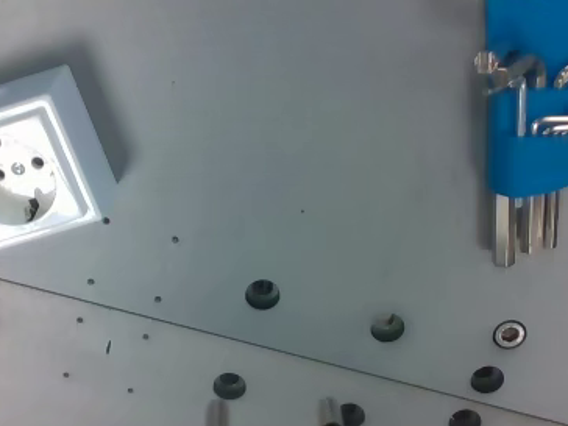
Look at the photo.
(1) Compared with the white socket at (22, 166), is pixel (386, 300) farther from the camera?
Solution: Yes.
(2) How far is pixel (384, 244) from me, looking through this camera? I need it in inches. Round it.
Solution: Roughly 19 in.
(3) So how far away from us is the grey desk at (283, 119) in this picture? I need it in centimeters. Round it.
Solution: Roughly 46 cm.
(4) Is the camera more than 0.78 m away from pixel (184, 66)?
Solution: No.
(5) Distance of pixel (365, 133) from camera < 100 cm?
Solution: Yes.
